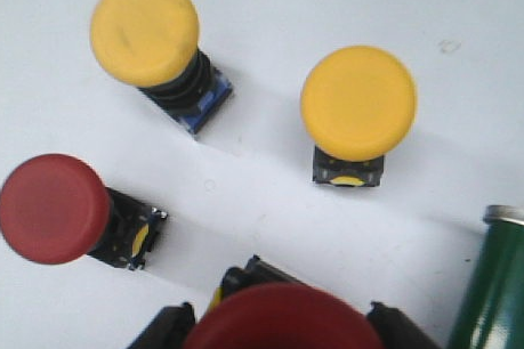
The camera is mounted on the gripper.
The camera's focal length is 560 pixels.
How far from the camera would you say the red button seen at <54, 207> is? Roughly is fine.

The camera is 19 centimeters from the red button seen at <54, 207>.

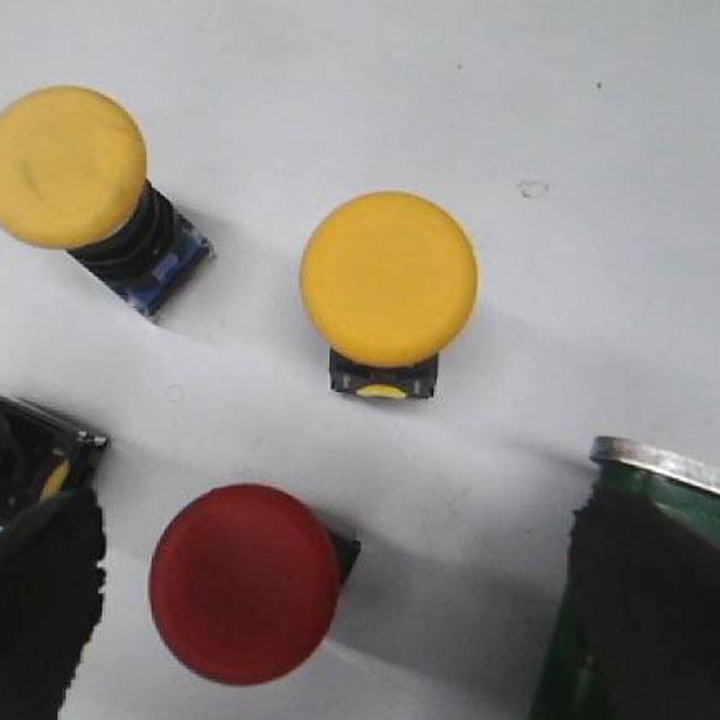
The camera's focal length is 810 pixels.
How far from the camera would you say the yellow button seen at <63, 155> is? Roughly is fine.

The camera is 18 centimeters from the yellow button seen at <63, 155>.

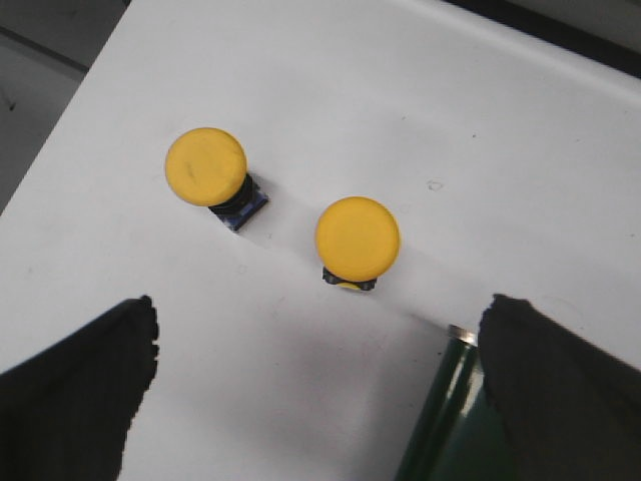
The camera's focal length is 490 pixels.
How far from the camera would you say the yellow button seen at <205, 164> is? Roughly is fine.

The camera is 23 centimeters from the yellow button seen at <205, 164>.

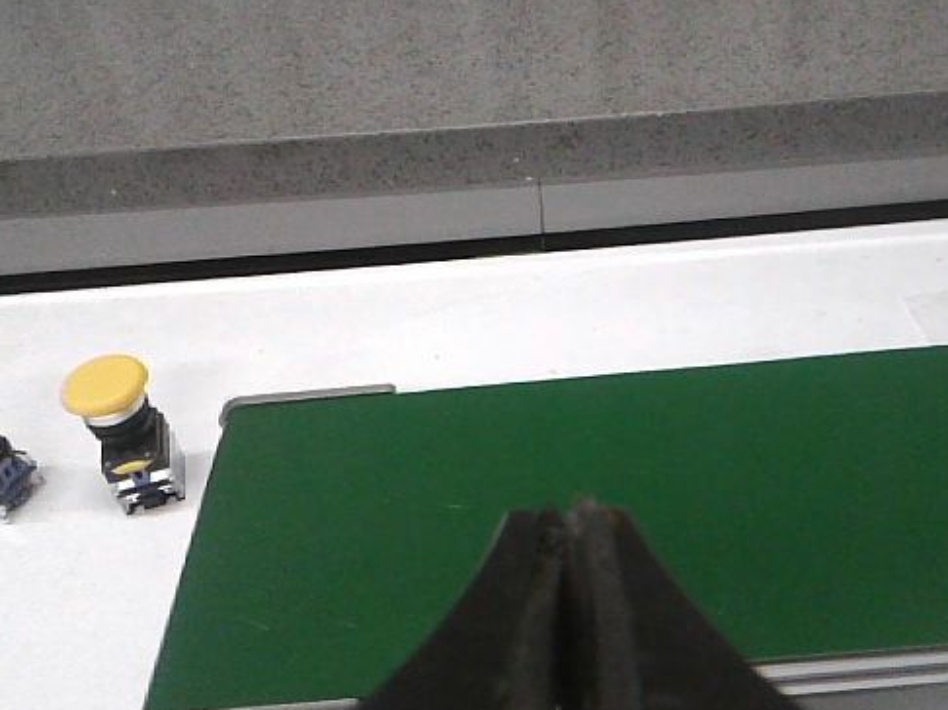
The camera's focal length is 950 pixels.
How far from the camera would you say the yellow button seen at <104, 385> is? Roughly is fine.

The camera is 44 centimeters from the yellow button seen at <104, 385>.

